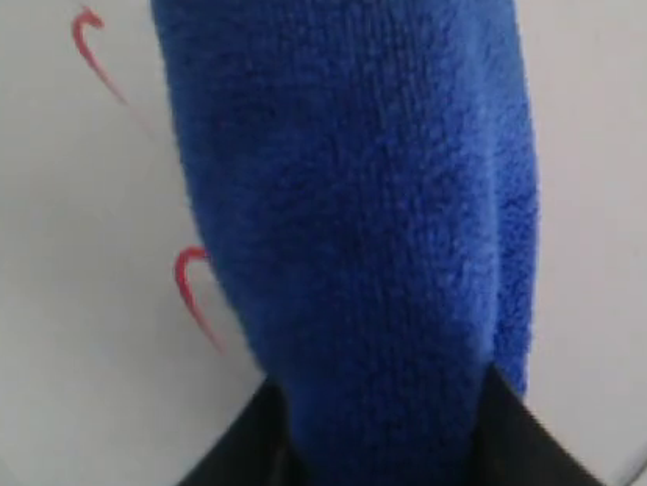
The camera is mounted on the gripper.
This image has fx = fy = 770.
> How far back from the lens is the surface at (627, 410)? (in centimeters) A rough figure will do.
approx. 19 centimeters
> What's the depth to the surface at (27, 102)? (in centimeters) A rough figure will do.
approx. 18 centimeters
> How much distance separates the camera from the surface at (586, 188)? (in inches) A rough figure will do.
approx. 8 inches
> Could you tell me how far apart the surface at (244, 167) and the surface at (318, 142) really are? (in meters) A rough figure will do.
approx. 0.01 meters
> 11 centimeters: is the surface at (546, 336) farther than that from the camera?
yep
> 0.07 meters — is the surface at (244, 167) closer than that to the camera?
nope
